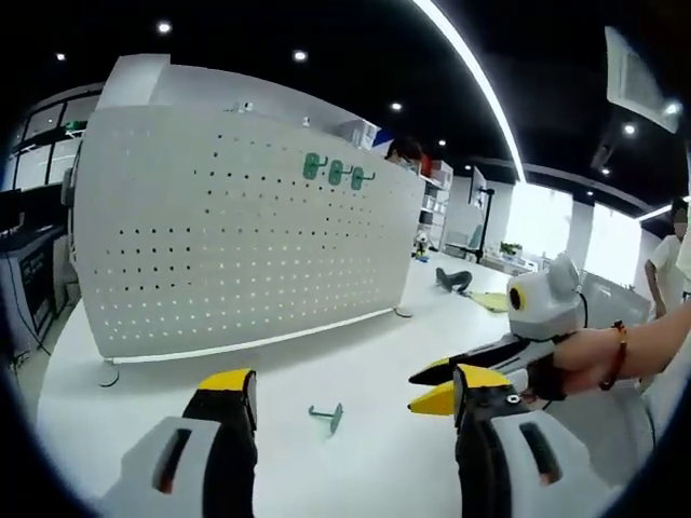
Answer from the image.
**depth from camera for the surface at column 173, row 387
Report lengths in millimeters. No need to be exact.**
210

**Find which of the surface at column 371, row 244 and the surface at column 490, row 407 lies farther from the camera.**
surface at column 371, row 244

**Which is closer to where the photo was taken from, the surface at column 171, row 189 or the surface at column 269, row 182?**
surface at column 171, row 189

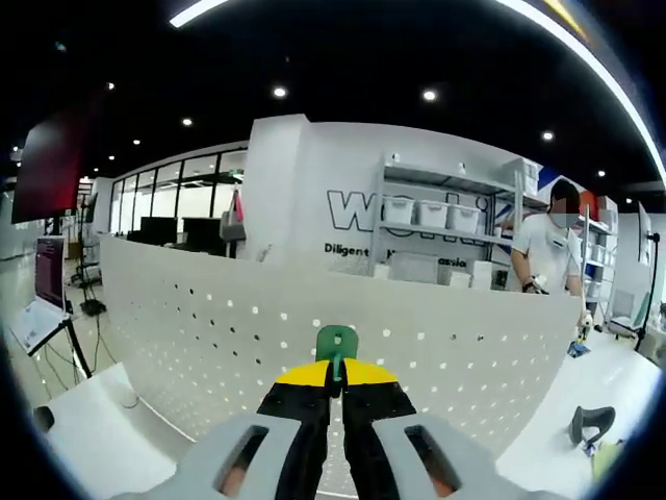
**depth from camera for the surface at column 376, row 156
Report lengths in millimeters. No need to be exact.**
2444

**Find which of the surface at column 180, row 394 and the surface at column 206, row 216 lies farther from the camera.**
surface at column 206, row 216

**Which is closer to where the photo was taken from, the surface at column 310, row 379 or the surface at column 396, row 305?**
surface at column 310, row 379

